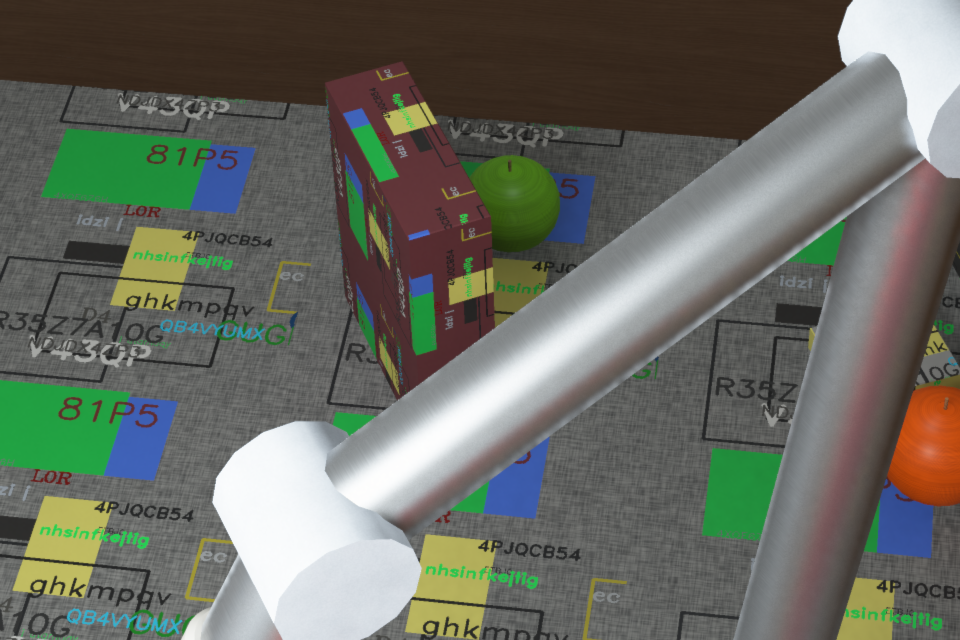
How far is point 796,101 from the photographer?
327.8 centimetres

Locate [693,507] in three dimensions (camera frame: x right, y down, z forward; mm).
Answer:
(149, 131, 1851)

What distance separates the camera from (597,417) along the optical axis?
1911 millimetres

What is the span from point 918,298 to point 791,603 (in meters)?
0.198

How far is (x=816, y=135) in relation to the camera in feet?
3.410

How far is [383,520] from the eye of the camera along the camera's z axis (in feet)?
3.449

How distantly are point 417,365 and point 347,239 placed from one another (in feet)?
0.487

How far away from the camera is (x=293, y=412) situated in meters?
1.923

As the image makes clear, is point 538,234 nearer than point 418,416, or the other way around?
point 418,416

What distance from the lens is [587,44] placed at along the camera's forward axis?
3363mm

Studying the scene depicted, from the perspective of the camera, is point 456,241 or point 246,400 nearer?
point 456,241

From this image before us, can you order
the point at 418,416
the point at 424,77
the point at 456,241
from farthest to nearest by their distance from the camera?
the point at 424,77, the point at 456,241, the point at 418,416

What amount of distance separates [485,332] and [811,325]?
0.281 m

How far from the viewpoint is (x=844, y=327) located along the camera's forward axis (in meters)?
1.134

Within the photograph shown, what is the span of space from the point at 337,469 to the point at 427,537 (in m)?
0.787

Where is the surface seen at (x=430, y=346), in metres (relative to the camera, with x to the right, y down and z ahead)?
(-0.034, 0.018, 1.816)

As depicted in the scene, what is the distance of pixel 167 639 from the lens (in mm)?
1785

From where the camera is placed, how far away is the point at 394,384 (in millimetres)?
1918

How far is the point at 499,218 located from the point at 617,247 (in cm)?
93.0

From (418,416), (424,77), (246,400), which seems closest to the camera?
(418,416)

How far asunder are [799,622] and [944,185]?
0.895ft

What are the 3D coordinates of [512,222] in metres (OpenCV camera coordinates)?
(0.024, -0.073, 1.982)

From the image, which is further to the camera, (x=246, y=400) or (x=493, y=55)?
(x=493, y=55)
